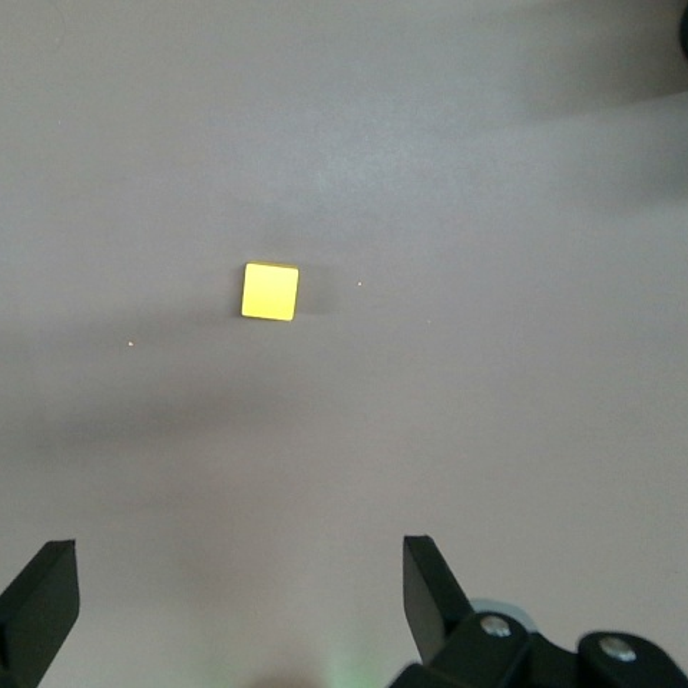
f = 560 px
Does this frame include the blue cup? no
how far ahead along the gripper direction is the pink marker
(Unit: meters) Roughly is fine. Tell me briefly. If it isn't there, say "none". none
Point to a yellow block, then give the depth in meters. If it isn't there, say "none". (268, 293), 0.52 m
